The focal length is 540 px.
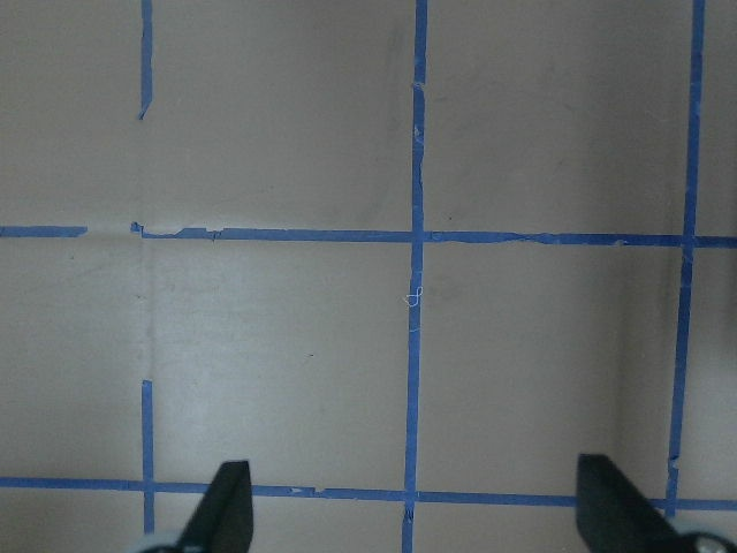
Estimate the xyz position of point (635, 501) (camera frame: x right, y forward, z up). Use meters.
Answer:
(0.059, 0.118, -0.050)

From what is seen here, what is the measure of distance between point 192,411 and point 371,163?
283 mm

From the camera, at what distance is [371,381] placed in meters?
0.492

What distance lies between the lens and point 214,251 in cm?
48.9

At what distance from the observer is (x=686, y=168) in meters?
0.468

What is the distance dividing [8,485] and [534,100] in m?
0.610

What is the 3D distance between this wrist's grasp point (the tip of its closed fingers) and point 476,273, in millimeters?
337

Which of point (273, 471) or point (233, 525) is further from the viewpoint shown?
point (273, 471)

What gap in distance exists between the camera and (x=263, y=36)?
18.66 inches

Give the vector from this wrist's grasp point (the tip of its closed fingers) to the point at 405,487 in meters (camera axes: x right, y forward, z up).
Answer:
(0.021, 0.337, -0.139)

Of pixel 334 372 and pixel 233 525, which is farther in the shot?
pixel 334 372

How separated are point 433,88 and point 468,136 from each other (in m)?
0.052

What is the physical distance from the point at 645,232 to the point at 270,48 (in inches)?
14.55

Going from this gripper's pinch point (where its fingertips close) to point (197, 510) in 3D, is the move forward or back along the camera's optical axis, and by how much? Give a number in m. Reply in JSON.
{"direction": "back", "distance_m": 0.041}

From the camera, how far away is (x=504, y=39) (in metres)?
0.466

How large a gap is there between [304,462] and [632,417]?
0.303m

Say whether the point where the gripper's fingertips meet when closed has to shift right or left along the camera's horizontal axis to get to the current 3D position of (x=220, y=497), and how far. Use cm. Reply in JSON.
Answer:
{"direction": "left", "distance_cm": 4.6}

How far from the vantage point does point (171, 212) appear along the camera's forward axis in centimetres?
48.8

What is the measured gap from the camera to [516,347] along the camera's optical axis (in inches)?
19.08

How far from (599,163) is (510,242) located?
10.3cm

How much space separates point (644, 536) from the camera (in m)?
0.110

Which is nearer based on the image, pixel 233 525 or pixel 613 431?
pixel 233 525

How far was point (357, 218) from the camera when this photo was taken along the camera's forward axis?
0.482 m

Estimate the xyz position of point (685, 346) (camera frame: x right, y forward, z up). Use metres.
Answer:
(0.282, 0.479, -0.062)

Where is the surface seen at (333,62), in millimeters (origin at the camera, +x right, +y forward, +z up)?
(-33, 473, 189)
